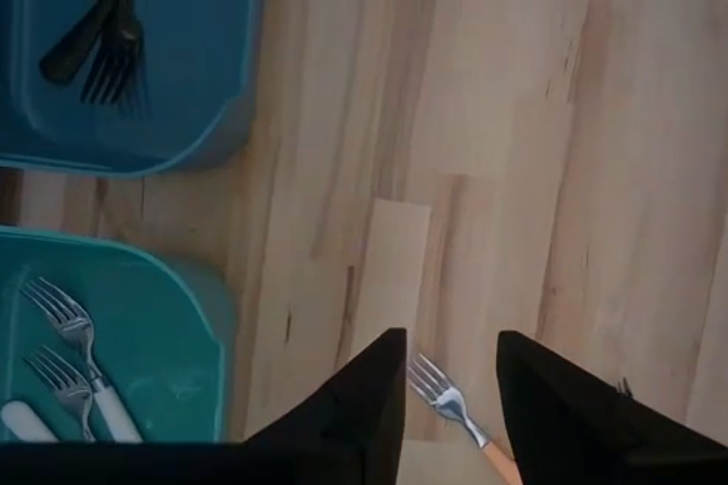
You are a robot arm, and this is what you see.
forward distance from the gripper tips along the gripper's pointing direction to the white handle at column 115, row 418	17.9 centimetres
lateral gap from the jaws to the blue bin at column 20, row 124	26.5 centimetres left
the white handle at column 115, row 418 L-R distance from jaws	22.1 centimetres left
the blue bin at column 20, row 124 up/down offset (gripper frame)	4.0 centimetres up
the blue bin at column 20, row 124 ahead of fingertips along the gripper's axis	22.1 centimetres
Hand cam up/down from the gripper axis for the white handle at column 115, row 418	down
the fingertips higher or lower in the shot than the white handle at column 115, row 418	higher
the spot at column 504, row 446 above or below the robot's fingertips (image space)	below
